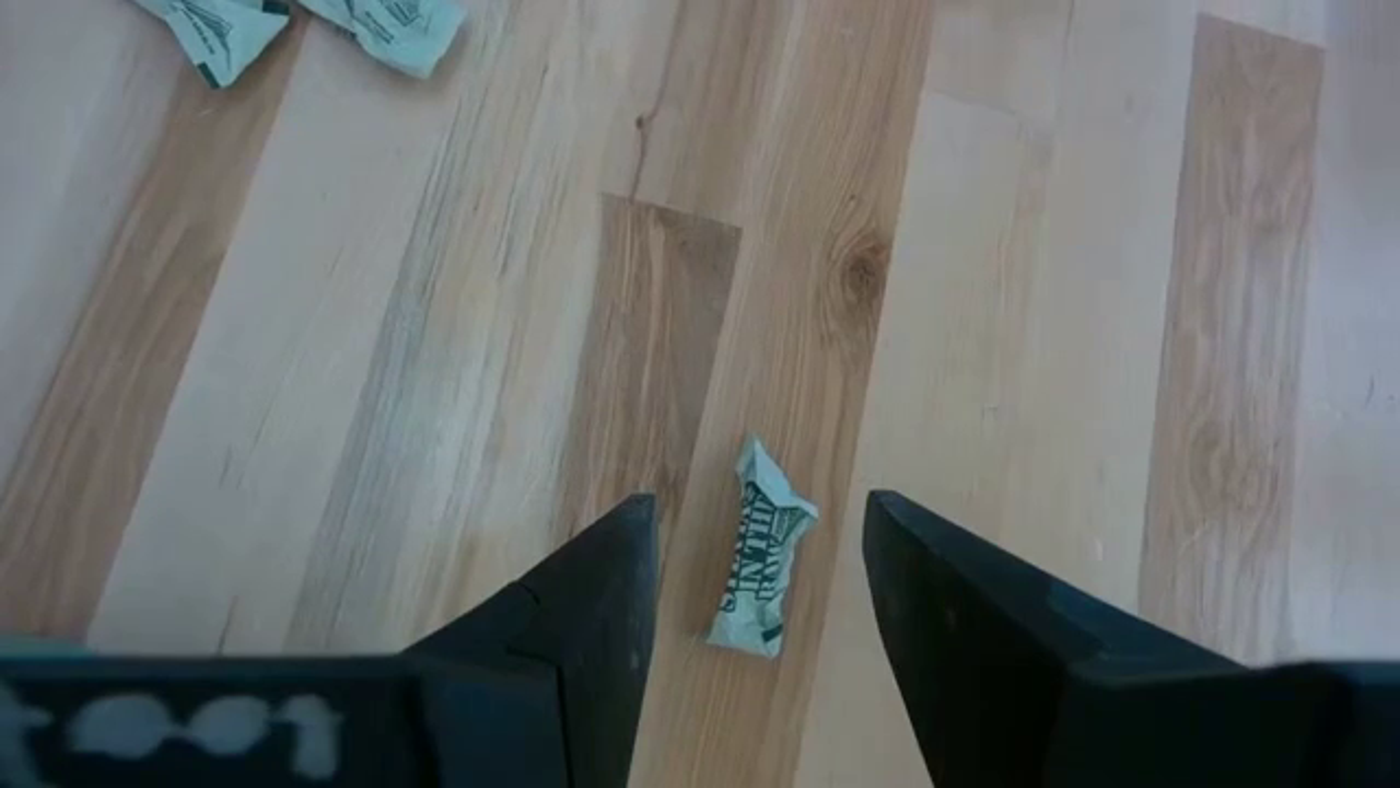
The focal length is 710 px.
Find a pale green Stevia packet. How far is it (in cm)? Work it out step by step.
Pixel: (779, 515)
Opposite edges: (751, 650), (780, 469)
Size in the image = sqrt((780 - 751)^2 + (650 - 469)^2) = 183 px
True size: about 4.4 cm
Depth = focal length * true size / size in the image = 710 * 4.4 / 183 = 17.1 cm
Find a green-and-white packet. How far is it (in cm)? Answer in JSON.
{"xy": [405, 51], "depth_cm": 19.0}
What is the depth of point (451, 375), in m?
0.184
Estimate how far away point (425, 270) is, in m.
0.187
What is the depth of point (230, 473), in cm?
17.3
